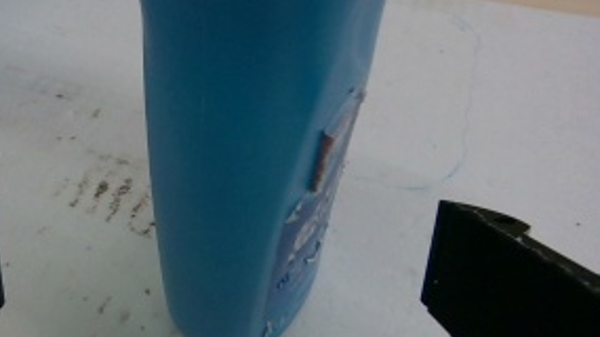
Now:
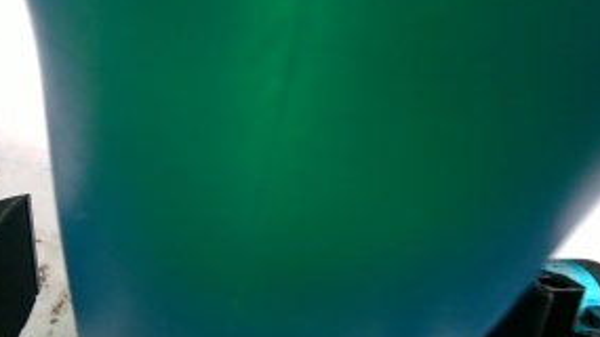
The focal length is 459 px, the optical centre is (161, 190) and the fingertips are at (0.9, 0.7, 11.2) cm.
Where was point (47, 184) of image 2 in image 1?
[135, 123]
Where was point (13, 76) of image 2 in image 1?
[114, 39]
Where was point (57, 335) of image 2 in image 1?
[135, 225]
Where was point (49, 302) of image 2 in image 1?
[131, 204]
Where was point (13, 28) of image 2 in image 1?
out of view
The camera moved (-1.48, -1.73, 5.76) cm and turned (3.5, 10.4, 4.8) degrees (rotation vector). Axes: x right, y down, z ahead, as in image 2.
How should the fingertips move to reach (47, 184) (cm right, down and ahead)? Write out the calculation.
Same point in image 1: (135, 123)
Lens distortion: small
Corrected for the turn = (135, 123) rotated by (-3.5, -10.4, -4.8) degrees = (46, 156)
Parallax in y = 156 - 184 = -28 px
Pixels from centre = 156 - 190 = -34 px
Depth = (focal length × move down - pixels from centre × move ahead) / parallax = (459 × (-1.73) - (-34) × 5.76) / (-28) = (-794.07 - (-195.84)) / (-28) = -598.23 / (-28) = 21.4 cm
Right of the camera = (x - centre x) × depth / focal length = (47 - 161) × 21.4 / 459 = -5.3 cm
Down from the camera = (y - centre y) × depth / focal length = (184 - 190) × 21.4 / 459 = -0.3 cm
From the fingertips = (right, down, depth) - fingertips = (-5.3, -0.3, 21.4) - (0.9, 0.7, 11.2) = (-6.2, -1.0, 10.2) cm
Between the fingers? no
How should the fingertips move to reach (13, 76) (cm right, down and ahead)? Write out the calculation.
Same point in image 1: (114, 39)
Lens distortion: small
Corrected for the turn = (114, 39) rotated by (-3.5, -10.4, -4.8) degrees = (17, 72)
Parallax in x = 17 - 13 = 4 px, too small to triangulate
Depth by eye ≈ 26.6 cm
Right of the camera = (x - centre x) × depth / focal length = (13 - 161) × 26.6 / 459 = -8.6 cm
Down from the camera = (y - centre y) × depth / focal length = (76 - 190) × 26.6 / 459 = -6.6 cm
From the fingertips = (right, down, depth) - fingertips = (-8.6, -6.6, 26.6) - (0.9, 0.7, 11.2) = (-9.5, -7.3, 15.4) cm
Between the fingers? no
